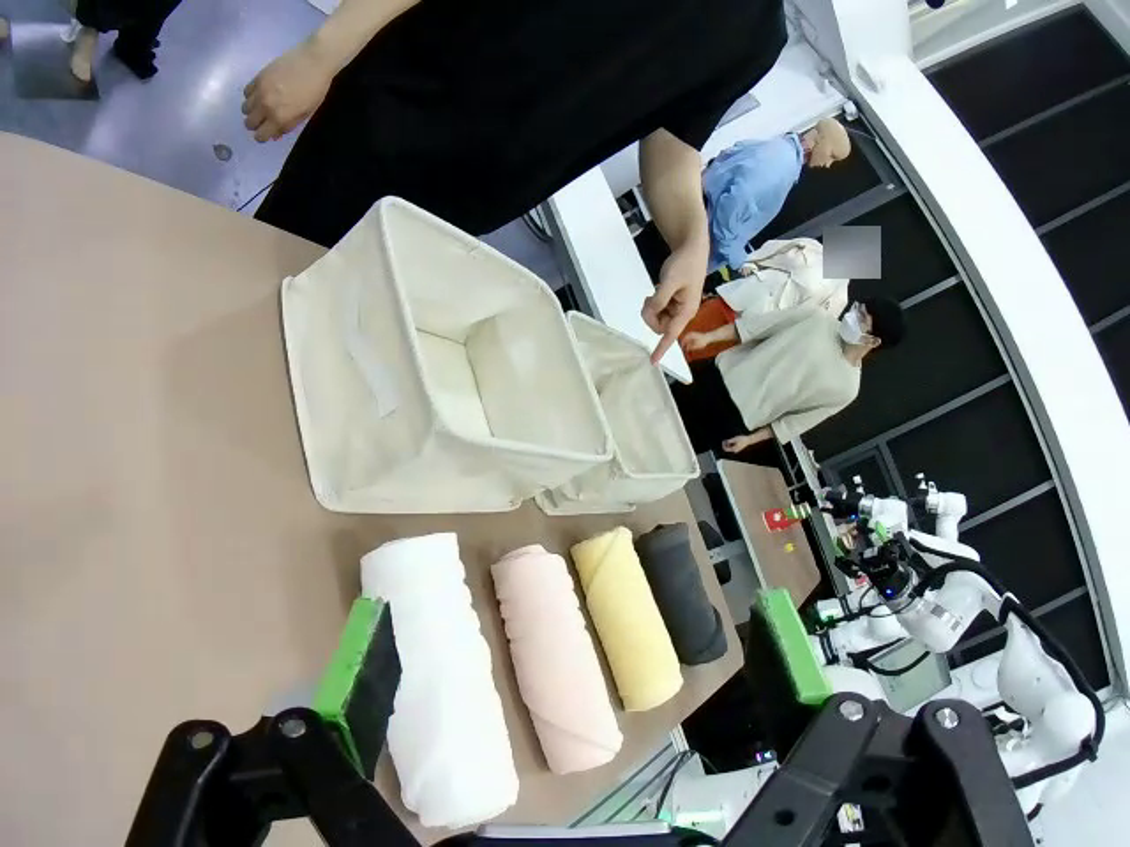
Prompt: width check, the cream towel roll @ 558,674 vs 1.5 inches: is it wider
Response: yep

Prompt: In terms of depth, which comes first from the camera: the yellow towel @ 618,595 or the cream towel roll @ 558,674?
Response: the cream towel roll

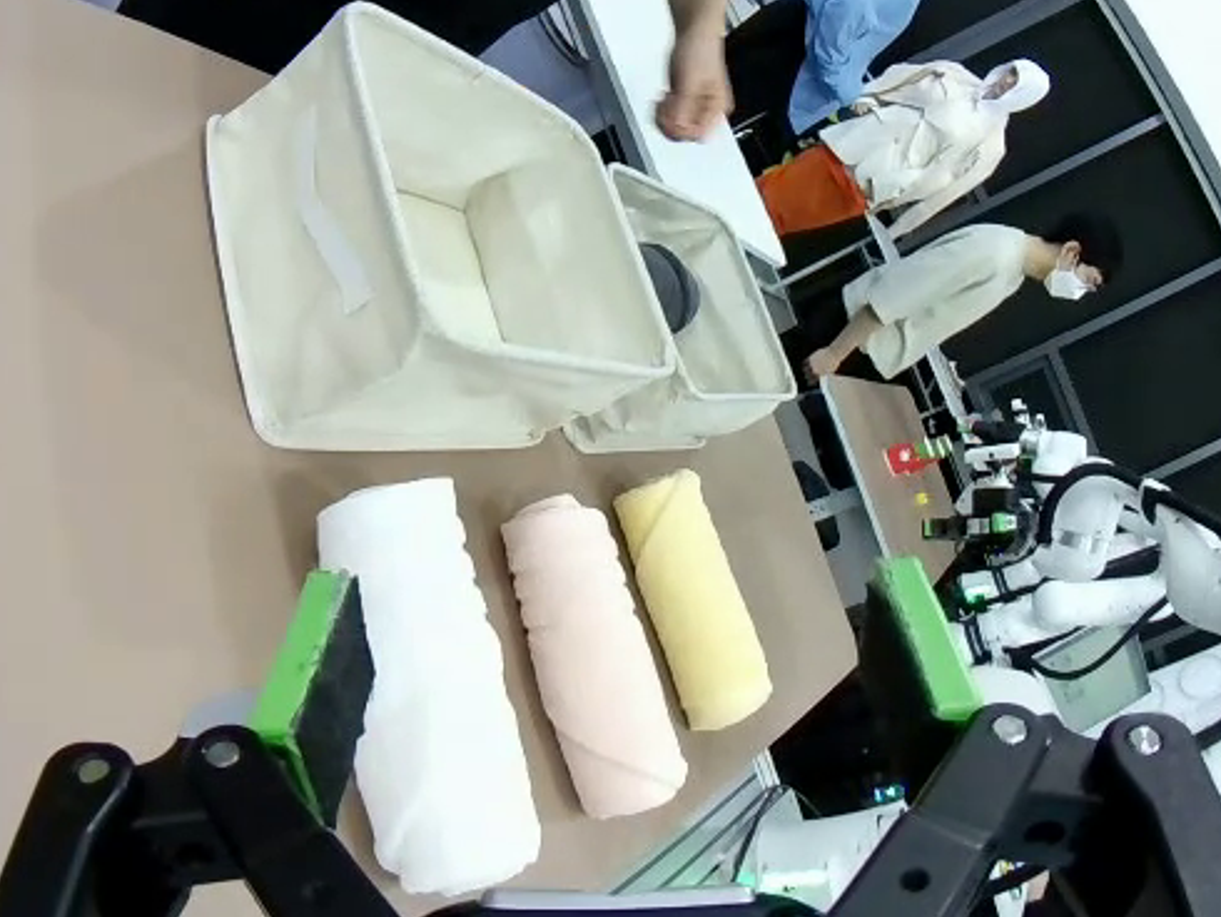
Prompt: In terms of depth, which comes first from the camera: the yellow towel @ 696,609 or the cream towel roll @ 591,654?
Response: the cream towel roll

